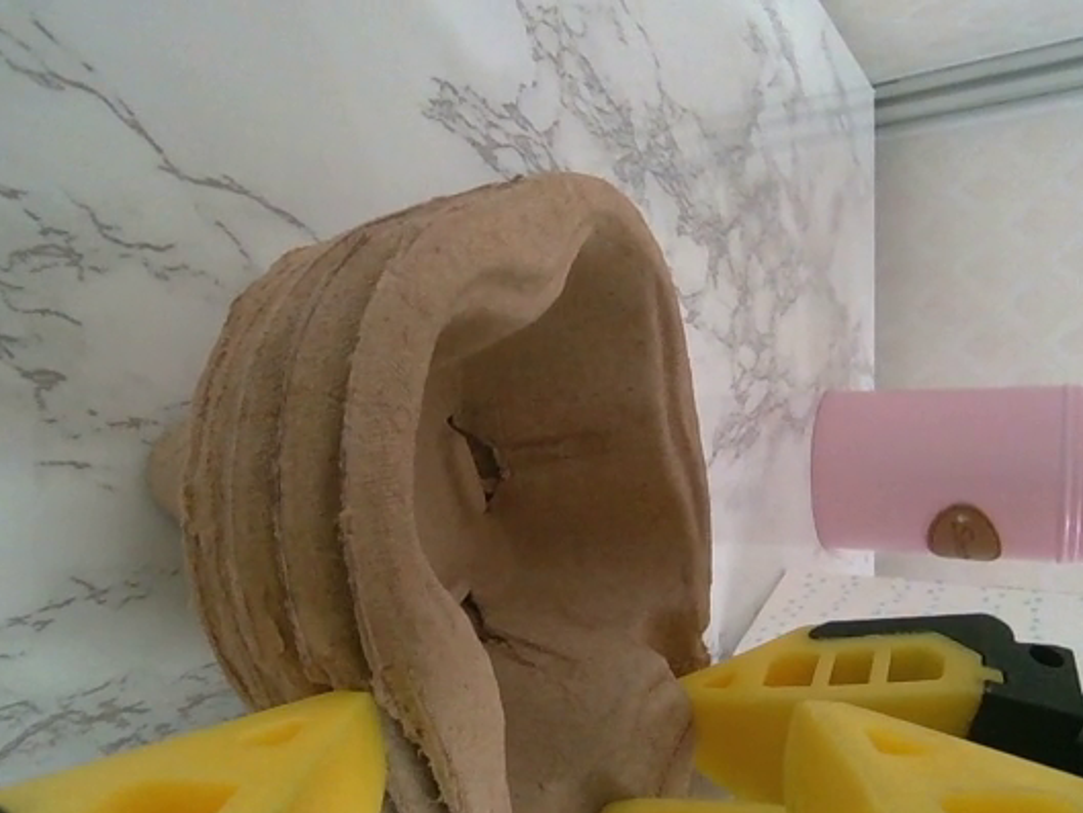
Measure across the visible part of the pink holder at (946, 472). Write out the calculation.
Physical size ≈ 9.9 cm
Opposite edges: (961, 390), (961, 558)
Size in the image = 558 − 390 = 168 px
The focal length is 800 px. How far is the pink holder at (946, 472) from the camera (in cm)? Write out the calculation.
Distance from the camera = focal length × physical size ÷ size in the image = 800 × 9.9 ÷ 168 = 47.1 cm
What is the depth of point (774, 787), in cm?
16.4
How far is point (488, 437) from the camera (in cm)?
16.3
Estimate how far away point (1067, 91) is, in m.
0.630
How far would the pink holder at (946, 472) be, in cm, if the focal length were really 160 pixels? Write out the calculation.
Distance from the camera = focal length × physical size ÷ size in the image = 160 × 9.9 ÷ 168 = 9.4 cm
